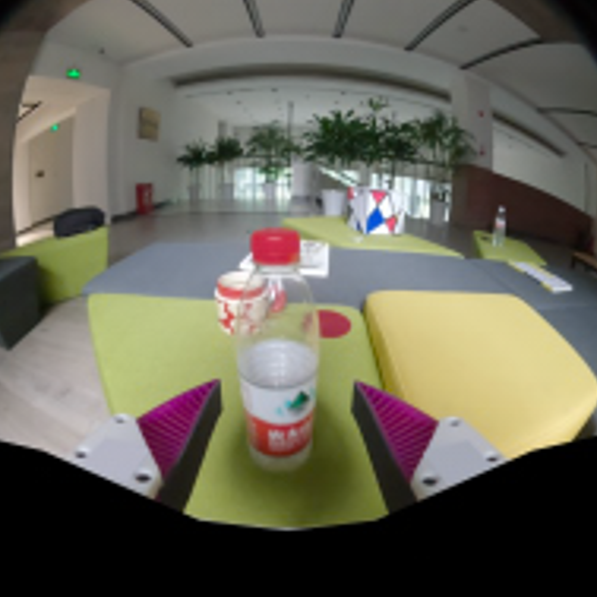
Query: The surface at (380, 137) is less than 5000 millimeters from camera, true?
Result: Yes.
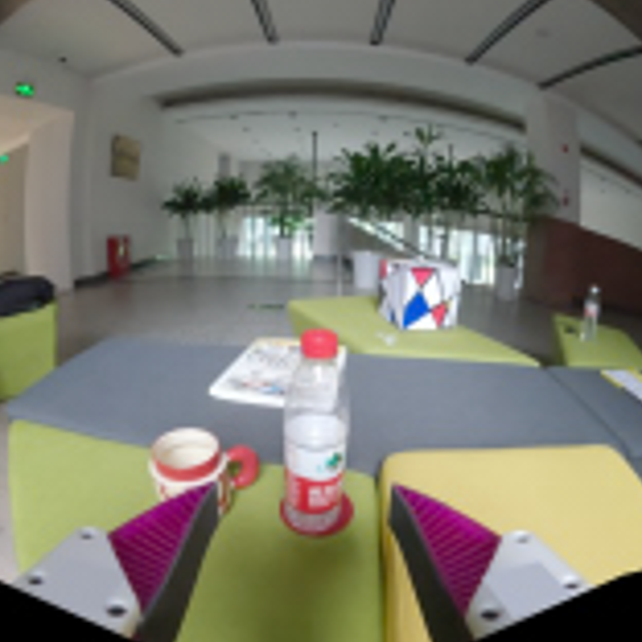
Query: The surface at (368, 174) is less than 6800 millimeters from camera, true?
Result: Yes.
